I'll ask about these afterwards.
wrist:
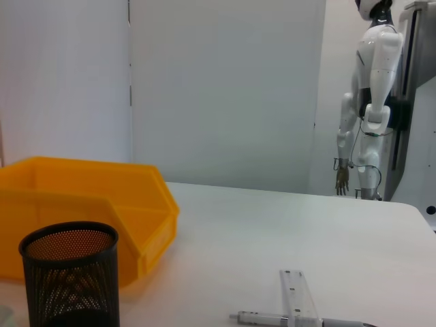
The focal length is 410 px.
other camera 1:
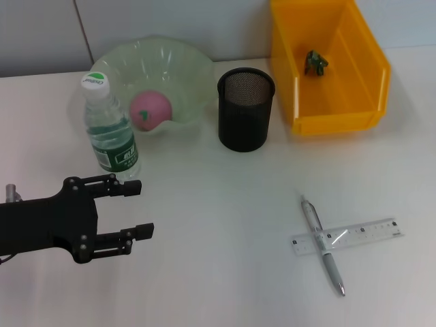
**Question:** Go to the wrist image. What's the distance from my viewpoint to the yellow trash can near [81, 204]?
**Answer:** 43.9 cm.

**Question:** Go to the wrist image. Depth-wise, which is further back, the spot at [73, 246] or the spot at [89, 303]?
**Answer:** The spot at [73, 246].

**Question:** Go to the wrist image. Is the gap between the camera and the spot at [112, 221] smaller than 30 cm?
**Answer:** No.

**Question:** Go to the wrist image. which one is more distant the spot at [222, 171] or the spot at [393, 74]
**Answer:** The spot at [393, 74].

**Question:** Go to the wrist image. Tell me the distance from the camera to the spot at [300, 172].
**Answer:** 91.4 cm.

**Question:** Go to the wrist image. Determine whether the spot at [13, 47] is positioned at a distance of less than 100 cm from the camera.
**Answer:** Yes.

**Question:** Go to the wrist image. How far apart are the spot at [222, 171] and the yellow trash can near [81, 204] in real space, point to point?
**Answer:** 52.8 cm.

